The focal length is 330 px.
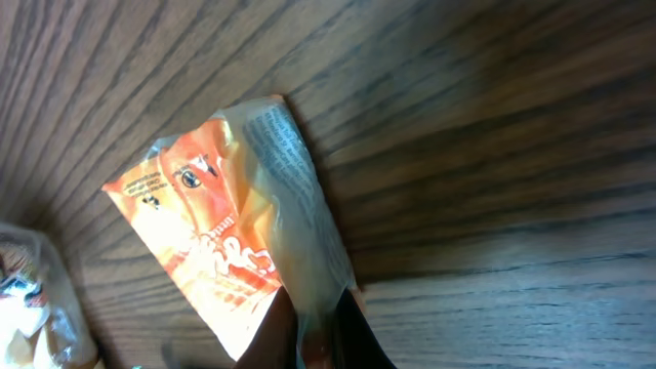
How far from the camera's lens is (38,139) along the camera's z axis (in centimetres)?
14.6

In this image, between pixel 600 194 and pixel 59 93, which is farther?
pixel 59 93

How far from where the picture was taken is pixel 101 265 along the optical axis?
0.169 metres

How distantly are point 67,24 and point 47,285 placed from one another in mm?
135

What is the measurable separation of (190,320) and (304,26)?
13.9 centimetres

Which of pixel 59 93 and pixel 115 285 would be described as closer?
pixel 59 93

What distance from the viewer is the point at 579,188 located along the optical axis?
0.221 feet

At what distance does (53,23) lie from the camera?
112mm

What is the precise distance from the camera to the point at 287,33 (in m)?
0.080

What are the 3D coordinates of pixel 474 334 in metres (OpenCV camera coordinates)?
(0.042, 0.042, 0.092)

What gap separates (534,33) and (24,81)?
0.175 m

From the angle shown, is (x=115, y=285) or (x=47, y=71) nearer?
(x=47, y=71)

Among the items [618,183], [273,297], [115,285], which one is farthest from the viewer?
[115,285]

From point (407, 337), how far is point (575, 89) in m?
0.081

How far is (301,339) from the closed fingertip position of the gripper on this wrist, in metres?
0.022

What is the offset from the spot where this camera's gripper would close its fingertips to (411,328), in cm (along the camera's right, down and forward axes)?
(2.7, 0.9, 0.6)

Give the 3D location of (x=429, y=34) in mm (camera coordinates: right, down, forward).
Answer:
(21, -30, 67)

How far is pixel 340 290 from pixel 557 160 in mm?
56

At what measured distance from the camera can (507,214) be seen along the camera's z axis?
0.247 ft

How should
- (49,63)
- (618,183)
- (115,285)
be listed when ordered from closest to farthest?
(618,183) → (49,63) → (115,285)

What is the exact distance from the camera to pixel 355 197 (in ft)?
0.296

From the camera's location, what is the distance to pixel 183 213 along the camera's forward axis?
0.286ft

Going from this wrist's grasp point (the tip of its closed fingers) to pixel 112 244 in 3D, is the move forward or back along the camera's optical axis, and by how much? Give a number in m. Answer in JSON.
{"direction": "forward", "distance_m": 0.061}

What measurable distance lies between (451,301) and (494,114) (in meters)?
0.052

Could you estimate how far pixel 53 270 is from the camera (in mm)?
177

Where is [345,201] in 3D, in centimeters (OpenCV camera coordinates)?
(0.6, 0.5, 9.2)

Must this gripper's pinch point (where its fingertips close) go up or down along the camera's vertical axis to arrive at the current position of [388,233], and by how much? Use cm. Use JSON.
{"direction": "up", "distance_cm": 2.1}
